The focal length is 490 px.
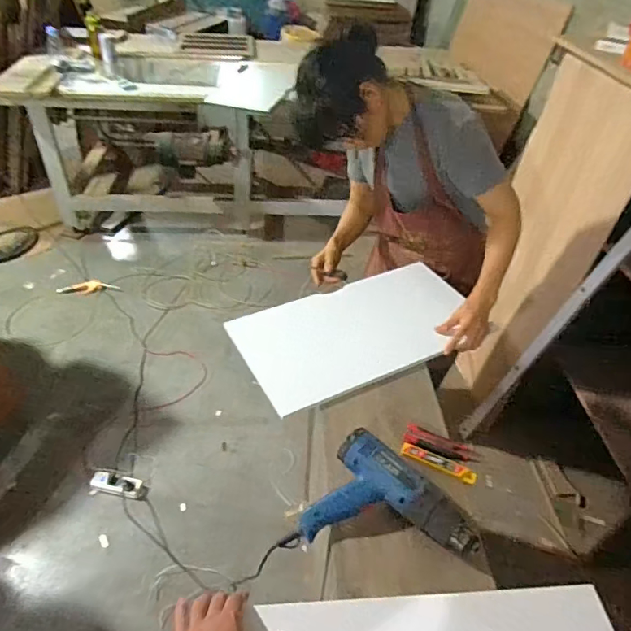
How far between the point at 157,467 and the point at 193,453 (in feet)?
0.421

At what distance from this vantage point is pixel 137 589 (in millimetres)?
1346

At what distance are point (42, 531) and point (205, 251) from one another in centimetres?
176.0

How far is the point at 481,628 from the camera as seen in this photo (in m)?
0.665

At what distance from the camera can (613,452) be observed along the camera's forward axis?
1478mm

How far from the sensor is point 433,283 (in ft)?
4.305

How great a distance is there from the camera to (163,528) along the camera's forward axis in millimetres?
1540

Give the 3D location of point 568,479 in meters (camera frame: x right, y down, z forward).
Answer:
(0.874, 0.566, 1.680)

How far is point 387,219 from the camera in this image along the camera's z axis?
1356 mm

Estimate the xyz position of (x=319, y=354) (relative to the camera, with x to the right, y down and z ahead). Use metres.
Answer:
(0.009, 0.096, 1.207)

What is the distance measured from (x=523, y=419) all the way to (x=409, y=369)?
35.38 inches

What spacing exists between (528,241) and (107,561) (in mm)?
1769

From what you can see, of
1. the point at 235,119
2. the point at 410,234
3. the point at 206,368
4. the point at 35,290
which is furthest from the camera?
the point at 235,119

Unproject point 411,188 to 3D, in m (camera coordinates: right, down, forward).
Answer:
(0.249, -0.327, 1.285)

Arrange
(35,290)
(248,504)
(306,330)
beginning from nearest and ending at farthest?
(306,330) < (248,504) < (35,290)

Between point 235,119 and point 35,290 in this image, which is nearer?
point 35,290

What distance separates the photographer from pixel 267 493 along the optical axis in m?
1.836

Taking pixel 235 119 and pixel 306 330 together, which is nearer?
pixel 306 330

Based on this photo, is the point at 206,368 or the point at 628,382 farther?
the point at 206,368

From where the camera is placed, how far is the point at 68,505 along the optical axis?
5.069ft

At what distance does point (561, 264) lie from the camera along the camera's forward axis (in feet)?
5.314

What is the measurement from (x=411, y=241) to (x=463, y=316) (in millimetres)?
319

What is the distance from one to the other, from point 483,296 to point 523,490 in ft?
3.126
